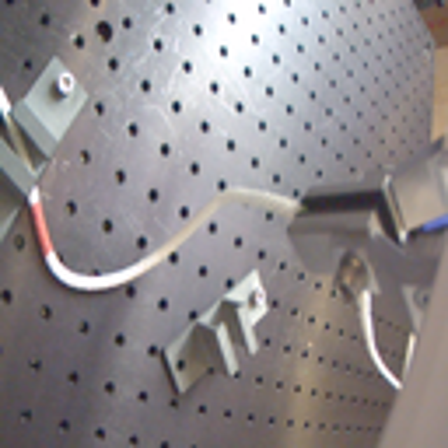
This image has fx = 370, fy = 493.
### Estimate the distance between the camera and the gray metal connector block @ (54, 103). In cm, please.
11.5cm.

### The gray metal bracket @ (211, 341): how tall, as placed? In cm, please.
2.9cm.

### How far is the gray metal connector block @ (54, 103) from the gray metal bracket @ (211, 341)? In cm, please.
16.5cm.

